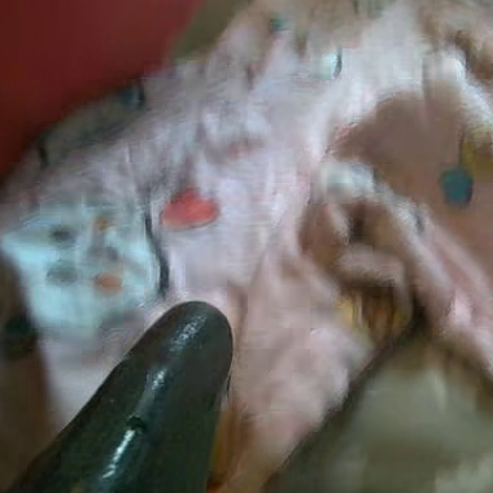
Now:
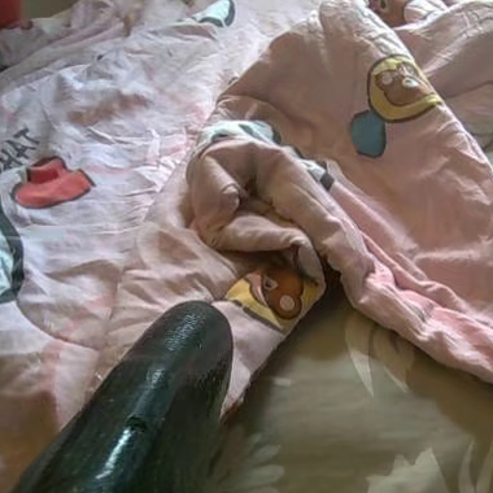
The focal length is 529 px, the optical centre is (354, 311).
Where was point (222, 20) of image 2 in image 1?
[331, 74]
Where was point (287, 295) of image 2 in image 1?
[381, 319]
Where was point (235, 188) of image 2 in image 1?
[346, 232]
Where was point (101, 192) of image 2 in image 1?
[227, 221]
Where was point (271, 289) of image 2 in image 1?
[369, 314]
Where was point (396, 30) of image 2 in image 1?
[488, 98]
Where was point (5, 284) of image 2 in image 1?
[155, 291]
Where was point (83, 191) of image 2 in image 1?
[212, 218]
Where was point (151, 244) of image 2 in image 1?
[273, 270]
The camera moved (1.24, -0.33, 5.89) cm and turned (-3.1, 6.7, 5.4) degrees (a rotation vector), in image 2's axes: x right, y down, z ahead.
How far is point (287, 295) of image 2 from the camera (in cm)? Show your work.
In image 1: (381, 319)
Lens distortion: small
Without the rotation = (381, 319) rotated by (3.1, -6.7, -5.4) degrees = (318, 291)
Shift in x = 318 - 287 = 31 px
Pixels from centre = 318 - 354 = -36 px
Depth = (focal length · move right - pixels from centre · move ahead) / shift = (529 · 1.24 - (-36) · 5.89) / 31 = (655.96 - (-212.04)) / 31 = 868 / 31 = 28.0 cm
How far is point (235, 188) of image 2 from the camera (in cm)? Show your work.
In image 1: (346, 232)
Lens distortion: small
Without the rotation = (346, 232) rotated by (3.1, -6.7, -5.4) degrees = (274, 206)
Shift in x = 274 - 235 = 39 px
Pixels from centre = 274 - 354 = -80 px
Depth = (focal length · move right - pixels from centre · move ahead) / shift = (529 · 1.24 - (-80) · 5.89) / 39 = (655.96 - (-471.2)) / 39 = 1127.16 / 39 = 28.9 cm
